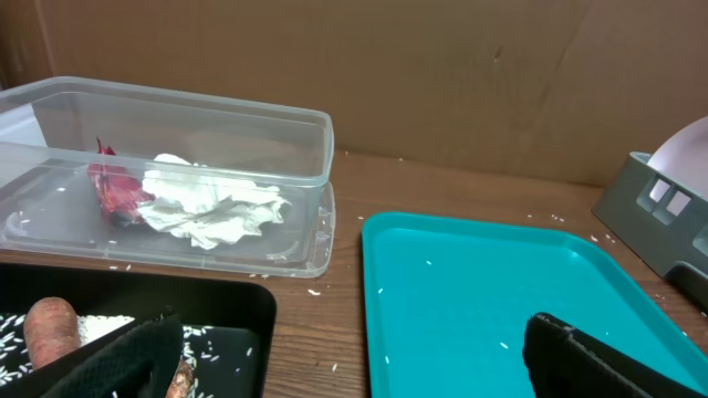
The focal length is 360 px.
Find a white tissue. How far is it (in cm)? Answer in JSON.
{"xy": [212, 210], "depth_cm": 32.3}
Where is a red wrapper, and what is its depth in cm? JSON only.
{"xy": [122, 194], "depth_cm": 30.8}
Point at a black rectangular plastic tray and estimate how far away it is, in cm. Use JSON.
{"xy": [232, 305], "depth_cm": 26.8}
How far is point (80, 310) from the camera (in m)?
0.260
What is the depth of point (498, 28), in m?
0.524
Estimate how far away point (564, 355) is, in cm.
7.9
